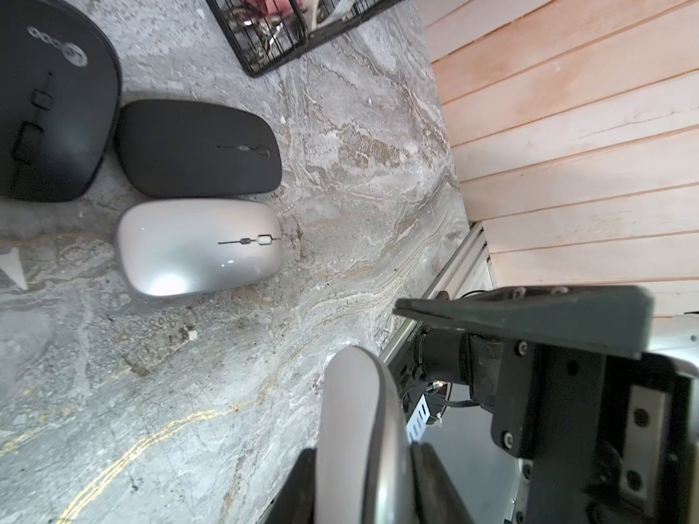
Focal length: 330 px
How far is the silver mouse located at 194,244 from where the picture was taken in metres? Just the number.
0.208

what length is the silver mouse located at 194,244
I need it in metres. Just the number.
0.103

